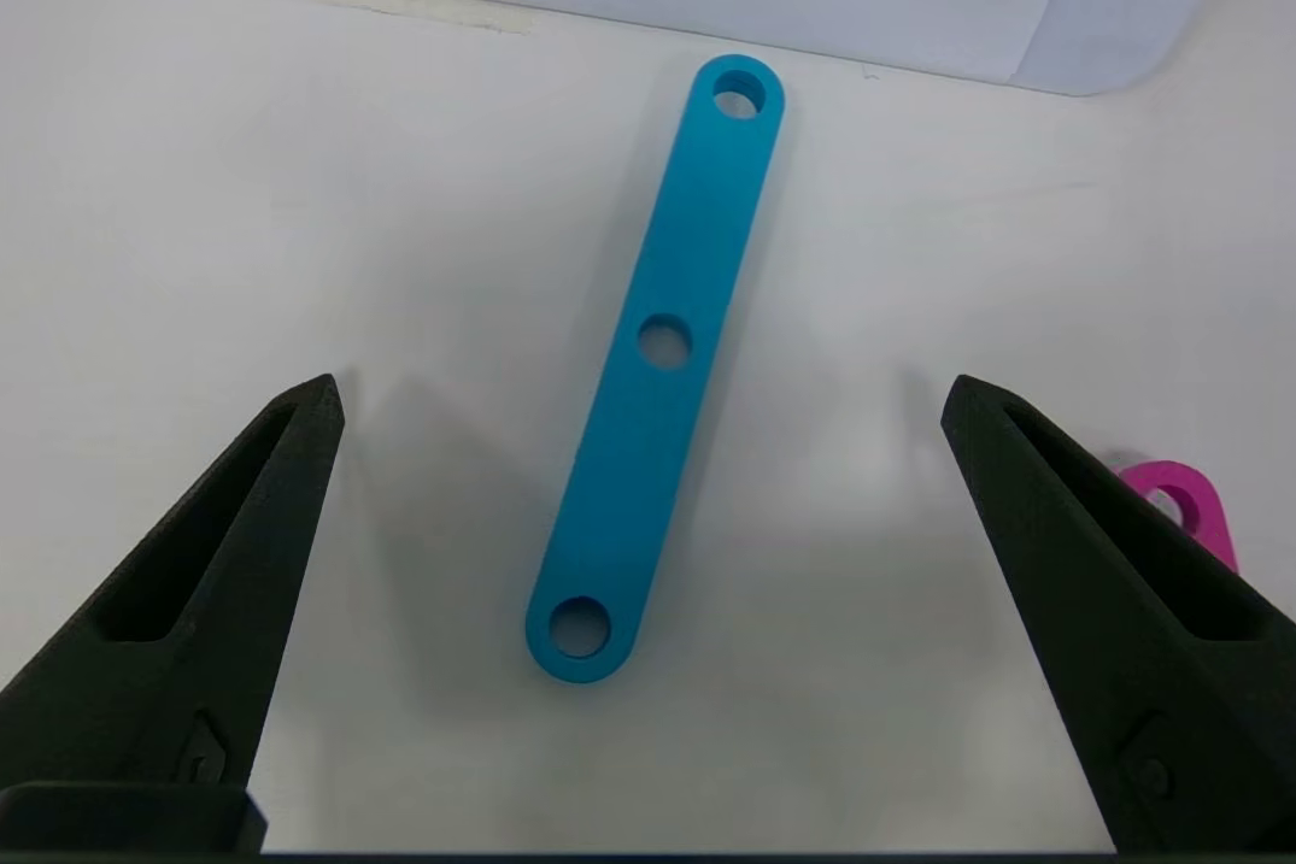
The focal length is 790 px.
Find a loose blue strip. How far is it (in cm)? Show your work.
Position in the image: (651, 370)
Edges: (608, 355), (708, 384)
Apparent size = sqrt((708 - 608)^2 + (384 - 355)^2) = 104 px
True size ≈ 1.8 cm
Distance from the camera = focal length * true size / apparent size = 790 * 1.8 / 104 = 13.7 cm
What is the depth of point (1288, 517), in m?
0.155
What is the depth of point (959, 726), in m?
0.139
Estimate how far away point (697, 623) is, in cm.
13.8
